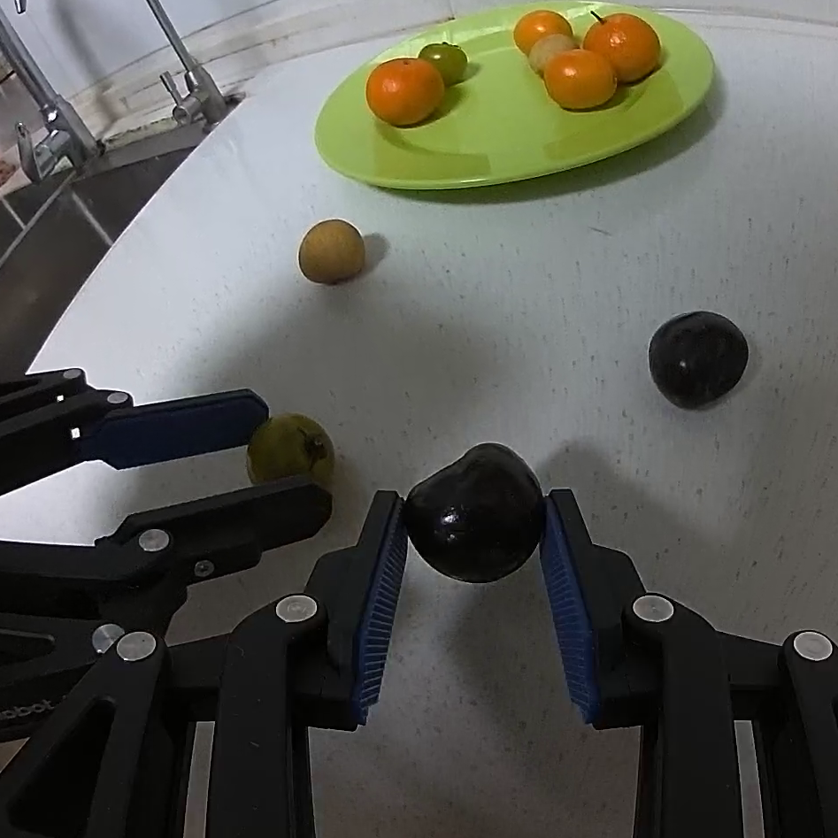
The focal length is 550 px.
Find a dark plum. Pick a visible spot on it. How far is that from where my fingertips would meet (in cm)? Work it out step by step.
Where the fingertips would meet: at (476, 510), depth ≈ 12.9 cm
Dark plum: at (476, 514), depth ≈ 10.6 cm
Forward = object depth - fingertip depth = 10.6 - 12.9 = -2.3 cm
Right of the fingertips ≈ 0.0 cm
Down from the fingertips ≈ -0.6 cm
Straight-line distance = √(forward² + right² + down²) = √((-2.3)² + 0.0² + (-0.6)²) = 2.4 cm
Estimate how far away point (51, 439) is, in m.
0.122
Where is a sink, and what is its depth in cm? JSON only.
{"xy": [23, 247], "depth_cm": 48.2}
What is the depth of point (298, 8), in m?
0.410
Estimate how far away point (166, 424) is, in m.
0.142
